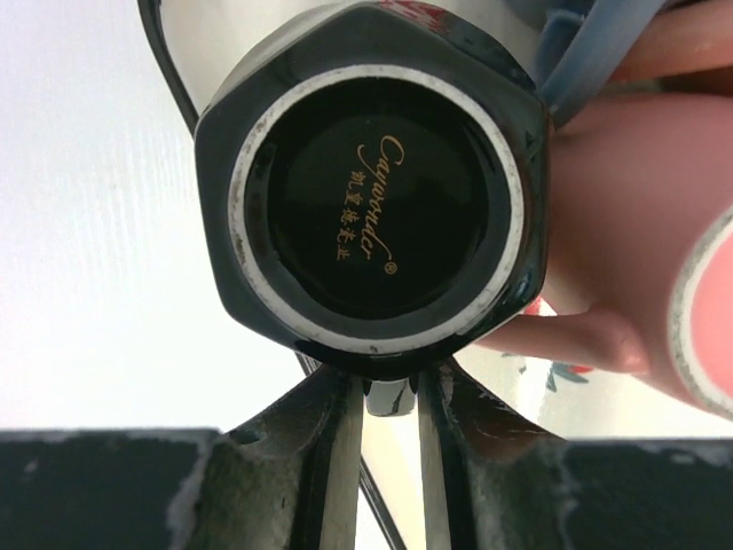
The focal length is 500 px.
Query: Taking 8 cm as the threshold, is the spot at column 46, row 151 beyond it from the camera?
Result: Yes
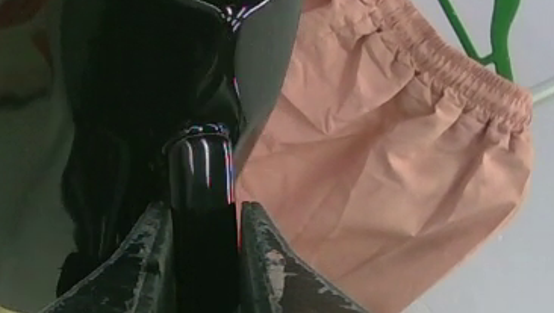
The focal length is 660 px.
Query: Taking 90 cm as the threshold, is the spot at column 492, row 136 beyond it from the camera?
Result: No
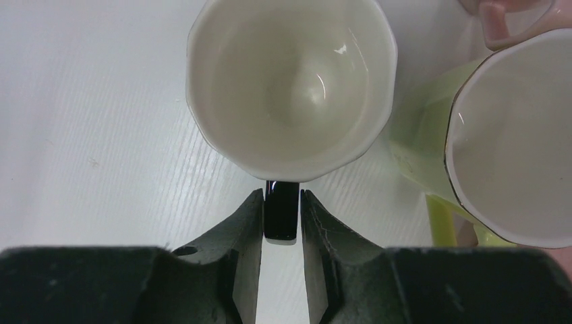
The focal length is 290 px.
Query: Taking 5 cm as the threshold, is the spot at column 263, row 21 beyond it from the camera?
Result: Yes
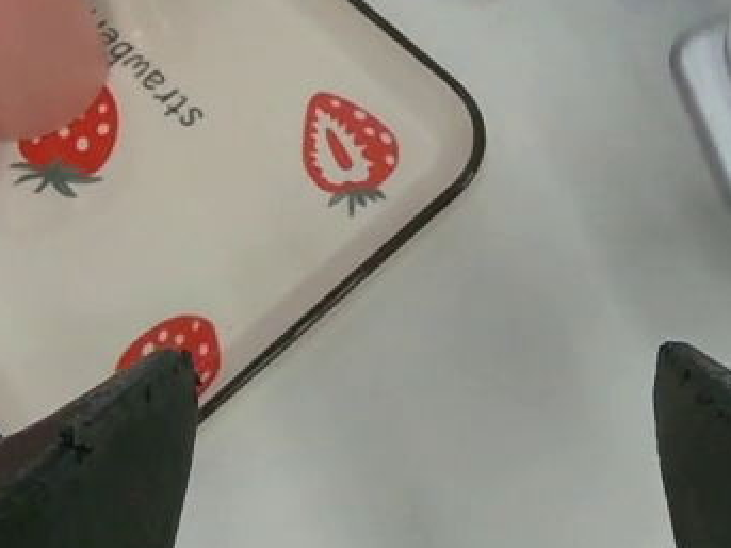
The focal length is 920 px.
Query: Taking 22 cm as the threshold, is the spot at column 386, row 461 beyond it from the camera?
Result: Yes
